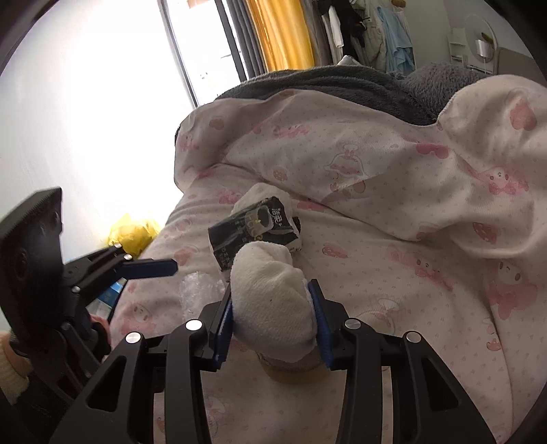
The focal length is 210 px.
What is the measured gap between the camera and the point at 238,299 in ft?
0.286

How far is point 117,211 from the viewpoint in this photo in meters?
1.037

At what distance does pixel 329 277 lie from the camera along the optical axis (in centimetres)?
17.9

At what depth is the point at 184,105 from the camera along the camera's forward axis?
1.805 m

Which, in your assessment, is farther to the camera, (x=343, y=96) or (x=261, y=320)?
(x=343, y=96)

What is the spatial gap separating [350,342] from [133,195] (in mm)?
1510

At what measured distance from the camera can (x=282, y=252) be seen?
120 mm

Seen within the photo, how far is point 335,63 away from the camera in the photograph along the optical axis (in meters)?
1.228

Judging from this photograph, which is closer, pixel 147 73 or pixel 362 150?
pixel 362 150

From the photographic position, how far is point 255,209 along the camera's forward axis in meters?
0.188

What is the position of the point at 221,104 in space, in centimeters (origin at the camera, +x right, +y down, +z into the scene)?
(-9.1, -22.1, 31.4)

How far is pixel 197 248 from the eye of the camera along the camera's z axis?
0.242 metres

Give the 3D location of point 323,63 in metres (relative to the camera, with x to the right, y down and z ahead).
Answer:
(0.422, -1.398, 1.310)

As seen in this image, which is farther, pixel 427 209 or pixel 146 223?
pixel 146 223

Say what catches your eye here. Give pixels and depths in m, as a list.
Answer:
- yellow bag [133, 232]: 0.937 m

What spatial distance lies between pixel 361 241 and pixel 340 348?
6.38 inches

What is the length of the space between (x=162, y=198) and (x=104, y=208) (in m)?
0.540

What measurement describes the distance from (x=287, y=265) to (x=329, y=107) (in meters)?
0.280
